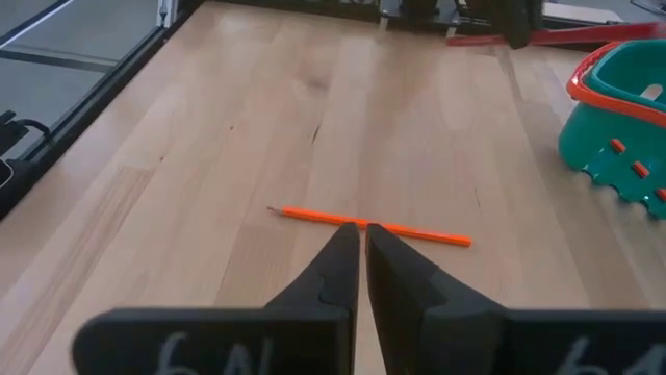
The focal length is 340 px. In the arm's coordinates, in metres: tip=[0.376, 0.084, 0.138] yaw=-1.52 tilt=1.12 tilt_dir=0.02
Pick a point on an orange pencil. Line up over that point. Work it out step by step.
Orange pencil: pixel (297, 213)
Spot straight below the gripper: (335, 374)
Gap right in the picture ≈ -0.034 m
Gap up in the picture ≈ 0.124 m
Picture right, in the arm's axes = (cos(yaw), sin(yaw)) = (cos(-1.52), sin(-1.52)) = (0.051, -0.999)
Picture up, in the arm's axes = (-sin(yaw), cos(yaw)) = (0.999, 0.051)
Move = gap right × picture right + gap up × picture up = -0.034 × (0.051, -0.999) + 0.124 × (0.999, 0.051) = (0.122, 0.040) m
Target = tip + move = (0.376, 0.084) + (0.122, 0.040) = (0.498, 0.124) m
Distance to move = √(0.122² + 0.040²) = 0.128 m
Already lined up (within 0.02 m)? 0.128 ≥ 0.02, so no
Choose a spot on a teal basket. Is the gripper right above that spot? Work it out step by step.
Teal basket: pixel (614, 131)
Spot straight below the gripper: (335, 374)
Gap right in the picture ≈ 0.250 m
Gap up in the picture ≈ 0.186 m
Picture right, in the arm's axes = (cos(yaw), sin(yaw)) = (cos(-1.52), sin(-1.52)) = (0.051, -0.999)
Picture up, in the arm's axes = (-sin(yaw), cos(yaw)) = (0.999, 0.051)
Move = gap right × picture right + gap up × picture up = 0.250 × (0.051, -0.999) + 0.186 × (0.999, 0.051) = (0.199, -0.240) m
Target = tip + move = (0.376, 0.084) + (0.199, -0.240) = (0.575, -0.156) m
Distance to move = √(0.199² + (-0.240)²) = 0.312 m
Lined up (within 0.02 m)? 0.312 ≥ 0.02, so no
